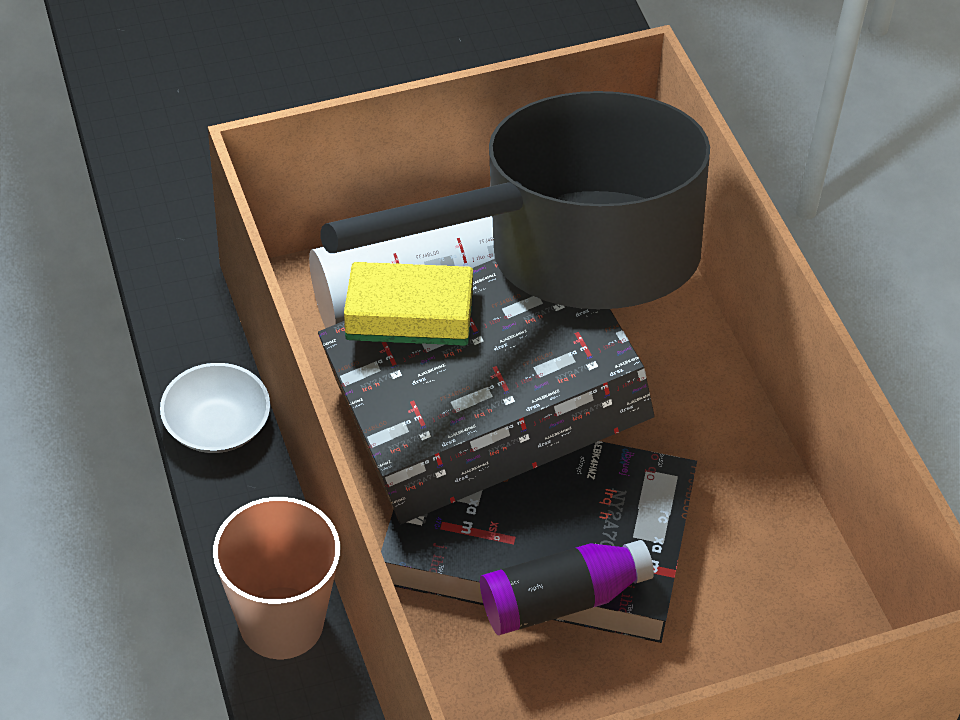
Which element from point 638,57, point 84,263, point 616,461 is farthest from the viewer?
point 84,263

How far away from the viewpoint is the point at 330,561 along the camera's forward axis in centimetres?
156.6

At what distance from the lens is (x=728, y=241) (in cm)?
176.6

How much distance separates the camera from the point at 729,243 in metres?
1.76

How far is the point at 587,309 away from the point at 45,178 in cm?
134.1

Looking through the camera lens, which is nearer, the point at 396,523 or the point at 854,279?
the point at 396,523

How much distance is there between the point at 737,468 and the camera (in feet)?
5.65

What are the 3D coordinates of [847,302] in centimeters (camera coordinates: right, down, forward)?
(47.1, -7.4, 273.2)

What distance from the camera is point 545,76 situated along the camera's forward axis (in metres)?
1.78

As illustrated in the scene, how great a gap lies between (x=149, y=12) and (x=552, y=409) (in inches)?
26.34

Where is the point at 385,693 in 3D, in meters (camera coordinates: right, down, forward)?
(-0.068, 0.241, 1.542)

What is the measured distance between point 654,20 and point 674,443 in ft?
4.67

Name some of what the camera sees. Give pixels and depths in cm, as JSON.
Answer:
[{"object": "sponge", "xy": [409, 303], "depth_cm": 163.9}, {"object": "cup", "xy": [278, 568], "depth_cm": 161.9}]

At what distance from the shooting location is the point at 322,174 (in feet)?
5.84

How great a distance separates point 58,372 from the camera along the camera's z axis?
261.4cm

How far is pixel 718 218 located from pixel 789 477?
8.88 inches

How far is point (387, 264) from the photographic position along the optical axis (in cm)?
167.3

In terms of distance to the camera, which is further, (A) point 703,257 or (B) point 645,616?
(A) point 703,257
